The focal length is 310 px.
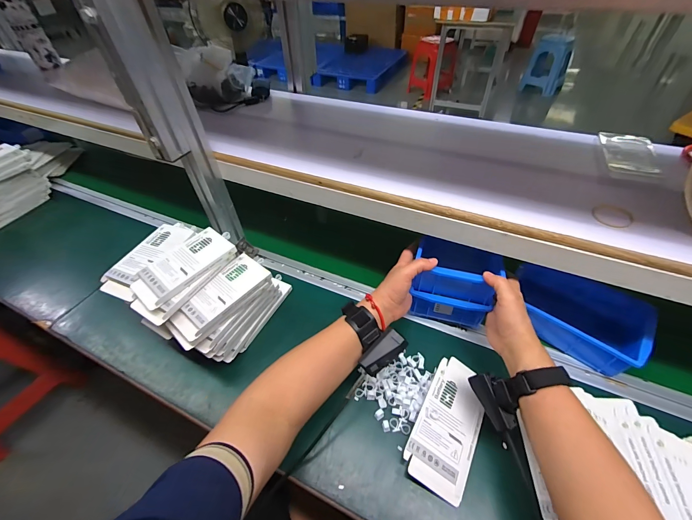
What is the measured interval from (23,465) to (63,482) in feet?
0.477

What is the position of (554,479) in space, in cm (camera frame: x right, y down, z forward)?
(21.8, 23.0, 32.2)

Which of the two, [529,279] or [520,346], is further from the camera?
[529,279]

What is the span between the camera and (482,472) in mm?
404

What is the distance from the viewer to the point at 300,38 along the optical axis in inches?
26.05

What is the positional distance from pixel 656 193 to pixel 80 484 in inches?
63.07

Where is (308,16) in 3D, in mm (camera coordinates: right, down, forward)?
(-80, -525, 664)

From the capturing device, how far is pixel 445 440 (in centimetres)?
41.5

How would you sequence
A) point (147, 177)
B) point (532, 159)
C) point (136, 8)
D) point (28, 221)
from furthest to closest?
point (147, 177) > point (28, 221) > point (532, 159) > point (136, 8)

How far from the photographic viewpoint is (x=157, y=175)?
1.008 meters

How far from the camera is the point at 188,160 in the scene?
51.3 centimetres

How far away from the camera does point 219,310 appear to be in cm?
45.9

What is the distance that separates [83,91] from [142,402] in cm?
99.4

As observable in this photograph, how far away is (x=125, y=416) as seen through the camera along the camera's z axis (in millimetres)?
1083

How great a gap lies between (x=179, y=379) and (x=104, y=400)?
89.8cm

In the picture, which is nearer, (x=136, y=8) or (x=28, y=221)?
(x=136, y=8)

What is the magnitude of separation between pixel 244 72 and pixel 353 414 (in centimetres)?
74.7

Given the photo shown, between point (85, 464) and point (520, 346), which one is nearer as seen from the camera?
point (520, 346)

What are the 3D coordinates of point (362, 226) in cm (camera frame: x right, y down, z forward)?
(4.8, -10.0, 92.2)

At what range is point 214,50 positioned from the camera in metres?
0.657

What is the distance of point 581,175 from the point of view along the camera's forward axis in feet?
1.688

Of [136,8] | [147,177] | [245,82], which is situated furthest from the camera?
[147,177]

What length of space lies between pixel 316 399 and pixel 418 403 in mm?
156
